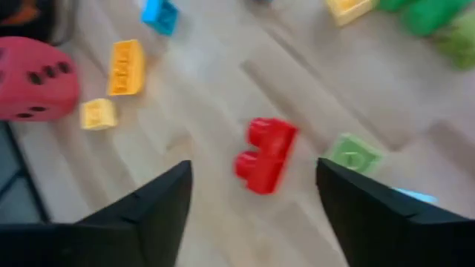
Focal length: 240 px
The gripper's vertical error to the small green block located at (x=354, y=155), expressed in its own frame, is 26 millimetres down.
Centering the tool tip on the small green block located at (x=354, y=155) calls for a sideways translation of 80 millimetres to the right.
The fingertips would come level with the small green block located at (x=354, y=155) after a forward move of 71 millimetres.
